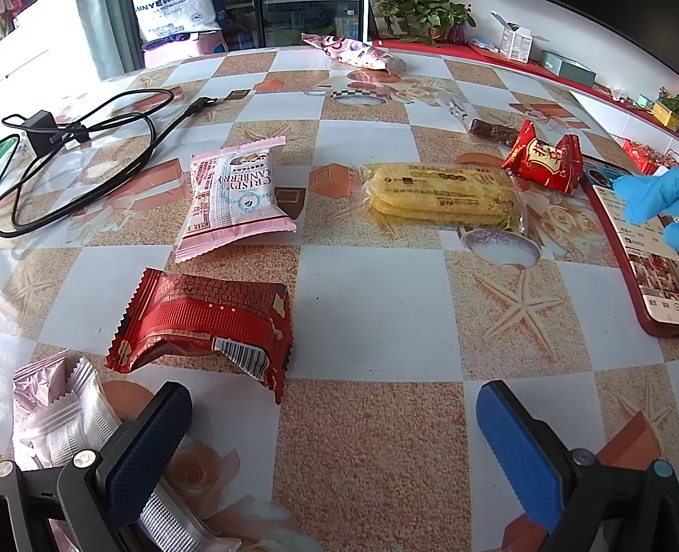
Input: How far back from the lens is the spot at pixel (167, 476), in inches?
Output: about 3.1in
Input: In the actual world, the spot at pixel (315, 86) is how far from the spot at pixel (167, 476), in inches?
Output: about 10.3in
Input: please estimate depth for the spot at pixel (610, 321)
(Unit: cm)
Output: about 11.3cm
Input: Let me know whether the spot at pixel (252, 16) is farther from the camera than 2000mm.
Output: nope
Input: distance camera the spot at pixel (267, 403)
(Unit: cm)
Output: about 9.5cm
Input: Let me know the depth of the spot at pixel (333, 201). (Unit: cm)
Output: about 14.9cm
